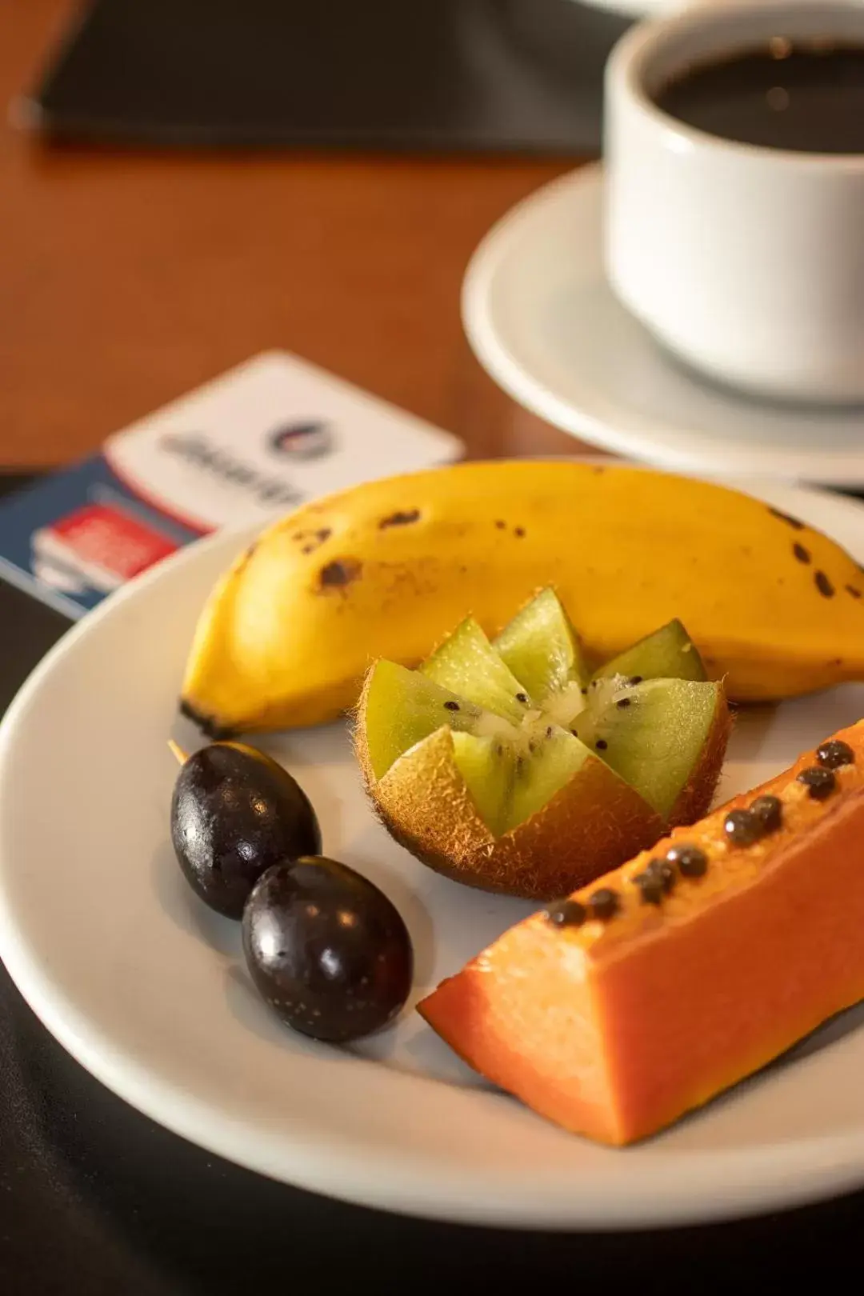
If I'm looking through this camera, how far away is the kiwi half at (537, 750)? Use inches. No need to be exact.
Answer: 13 in
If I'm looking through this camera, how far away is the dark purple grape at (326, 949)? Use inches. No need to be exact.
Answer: 12 in
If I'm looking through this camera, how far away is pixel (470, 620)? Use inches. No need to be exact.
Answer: 14 in
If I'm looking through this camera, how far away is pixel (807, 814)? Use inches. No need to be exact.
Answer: 12 in
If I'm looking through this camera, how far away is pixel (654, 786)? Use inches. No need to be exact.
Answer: 13 in
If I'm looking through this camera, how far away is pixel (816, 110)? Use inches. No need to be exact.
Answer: 16 in
